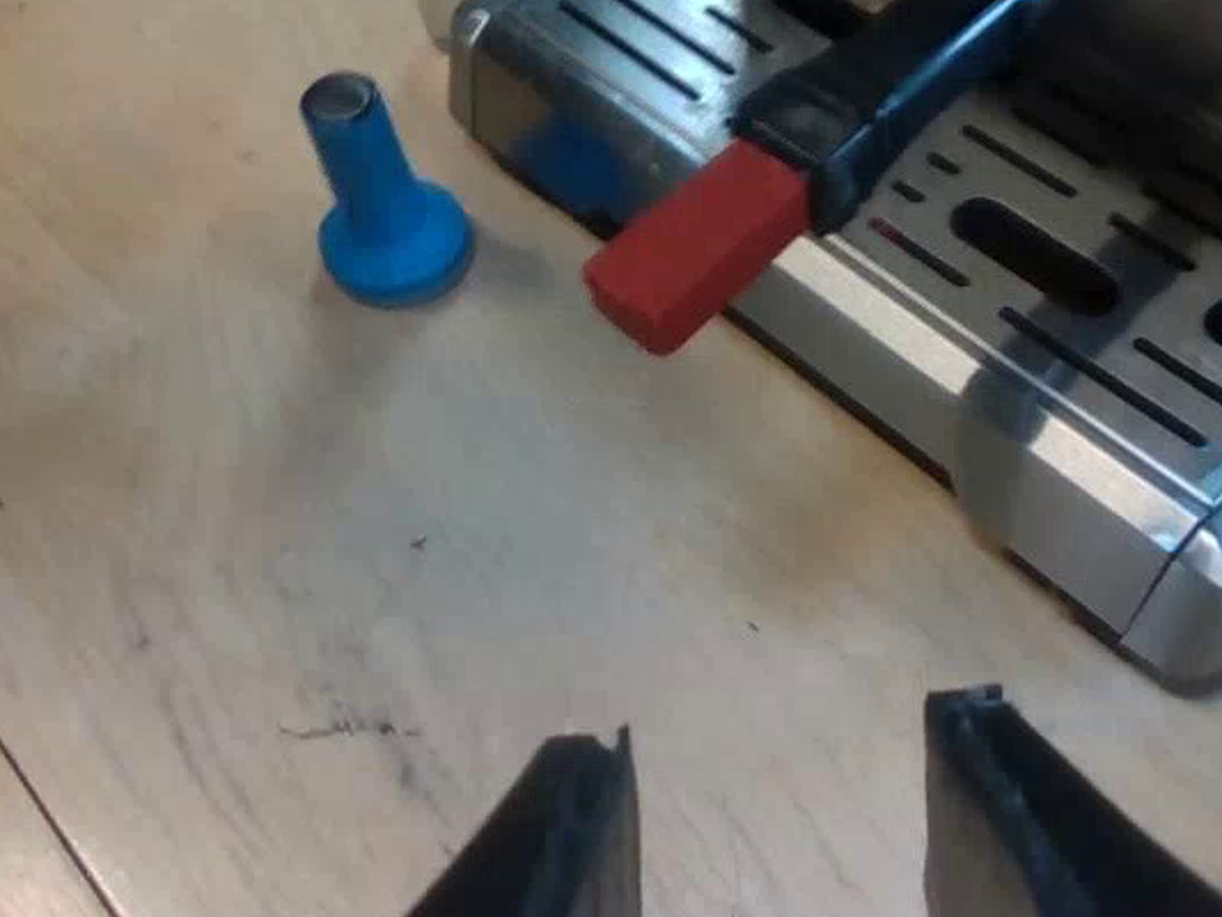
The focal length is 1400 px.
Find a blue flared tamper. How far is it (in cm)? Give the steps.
Position in the image: (381, 205)
Opposite edges: (300, 105), (436, 298)
Span in pixels = sqrt((436 - 300)^2 + (298 - 105)^2) = 236 px
Real span ≈ 7.4 cm
Depth = focal length * real span / span in pixels = 1400 * 7.4 / 236 = 43.9 cm
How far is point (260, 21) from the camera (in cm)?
55.3
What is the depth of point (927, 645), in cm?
39.4
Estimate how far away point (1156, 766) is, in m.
0.372
